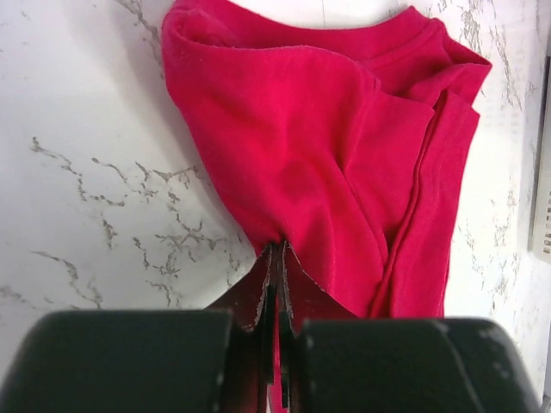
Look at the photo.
Operator: What's the distance to point (45, 307) from the camera position (cm)? Digits only.
Robot: 10.3
Operator: Is point (108, 202) less than 5.4 cm from the camera? (yes/no)
Robot: no
Operator: How far away does point (315, 211) sit from the point where this was shot (cm)? Digits only.
Robot: 15.3
Operator: how far away is point (305, 256) from the camera in this shot
Measure in cm. Digits only.
Robot: 15.4
Operator: Estimate the real-world distance between point (108, 114) and point (305, 256). Measure in cm. Digits only.
Robot: 9.7
Operator: If I'm looking through this camera, how far away is point (305, 129) (cm)? Digits only.
Robot: 14.9
Operator: Taking depth into account, what's the distance between point (305, 129) and point (303, 288) (cm)? Digits only.
Robot: 8.0
